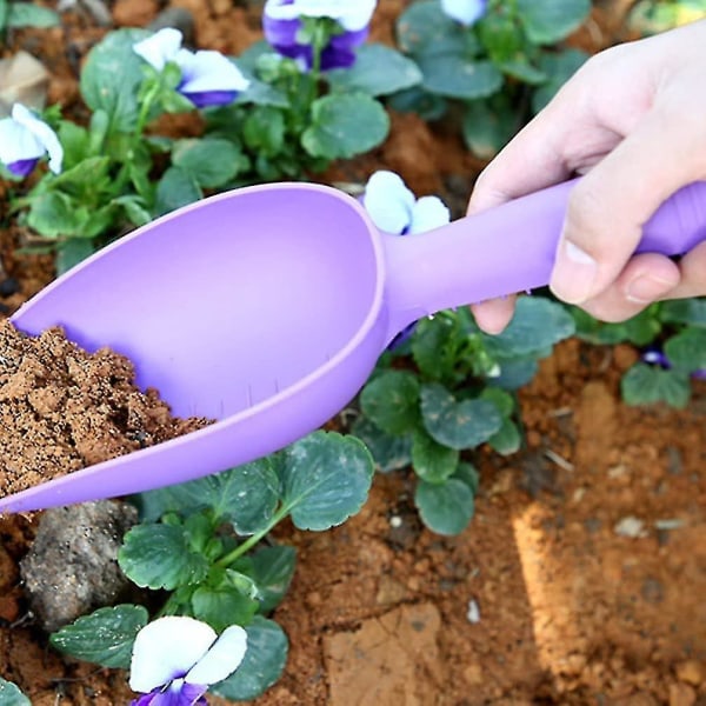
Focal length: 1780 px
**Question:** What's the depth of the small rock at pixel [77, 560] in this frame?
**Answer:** I'd say 76.1 cm.

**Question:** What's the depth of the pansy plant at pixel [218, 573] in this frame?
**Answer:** That's 76.2 cm.

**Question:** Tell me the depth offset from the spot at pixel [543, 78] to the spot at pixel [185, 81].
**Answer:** I'd say -12.9 cm.

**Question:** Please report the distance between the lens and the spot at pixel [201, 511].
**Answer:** Approximately 78.1 cm.

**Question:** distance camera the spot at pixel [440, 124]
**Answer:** Roughly 101.3 cm from the viewpoint.

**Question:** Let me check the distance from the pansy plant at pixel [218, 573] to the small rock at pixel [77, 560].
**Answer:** About 6.1 cm apart.

